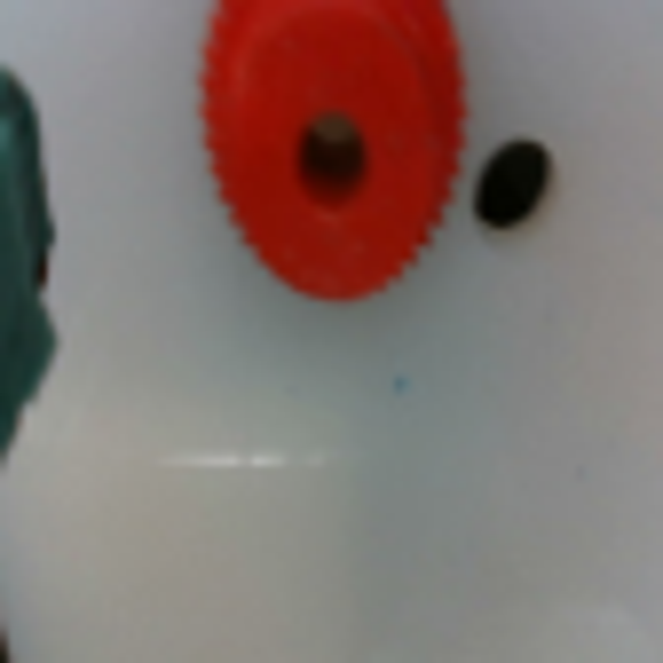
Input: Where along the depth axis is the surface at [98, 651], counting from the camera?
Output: about 47cm
